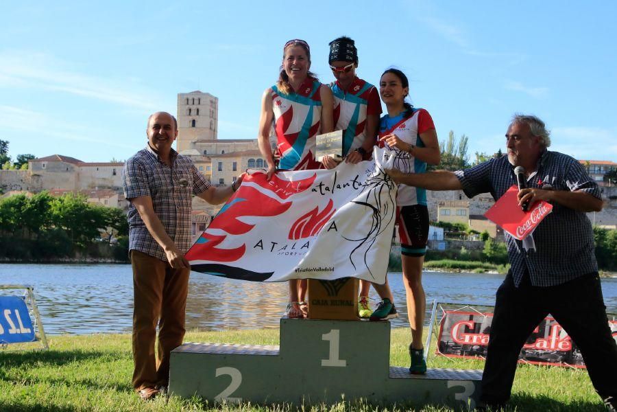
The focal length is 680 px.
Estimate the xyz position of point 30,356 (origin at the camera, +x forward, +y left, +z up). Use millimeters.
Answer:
(7125, 2911, -1569)

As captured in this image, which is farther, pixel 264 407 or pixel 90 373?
pixel 90 373

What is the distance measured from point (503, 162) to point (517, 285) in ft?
2.70

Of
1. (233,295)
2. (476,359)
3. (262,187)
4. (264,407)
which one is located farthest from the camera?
(233,295)

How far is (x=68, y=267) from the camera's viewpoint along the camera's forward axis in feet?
214

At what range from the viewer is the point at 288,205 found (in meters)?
4.88

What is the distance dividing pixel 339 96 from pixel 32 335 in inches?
218

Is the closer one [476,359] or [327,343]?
[327,343]

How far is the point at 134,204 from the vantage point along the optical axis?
502 centimetres

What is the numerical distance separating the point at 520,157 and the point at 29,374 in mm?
4337

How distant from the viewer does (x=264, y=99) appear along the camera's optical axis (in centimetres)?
525

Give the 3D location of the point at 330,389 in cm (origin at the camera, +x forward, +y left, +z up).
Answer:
(445, -14, -120)

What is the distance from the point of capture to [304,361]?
4492 millimetres

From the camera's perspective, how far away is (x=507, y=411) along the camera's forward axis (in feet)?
14.1

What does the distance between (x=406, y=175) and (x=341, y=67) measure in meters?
1.01

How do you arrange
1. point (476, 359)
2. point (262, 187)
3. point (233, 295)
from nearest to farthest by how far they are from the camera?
point (262, 187) < point (476, 359) < point (233, 295)

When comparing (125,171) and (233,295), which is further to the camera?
(233,295)

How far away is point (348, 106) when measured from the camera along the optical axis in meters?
5.09

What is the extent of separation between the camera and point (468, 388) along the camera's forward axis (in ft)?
14.9

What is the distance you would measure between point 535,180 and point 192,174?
263 cm

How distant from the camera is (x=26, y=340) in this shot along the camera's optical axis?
8.34m

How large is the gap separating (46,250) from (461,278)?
4650 cm

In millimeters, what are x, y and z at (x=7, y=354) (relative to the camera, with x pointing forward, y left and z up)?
(7164, 3165, -1563)
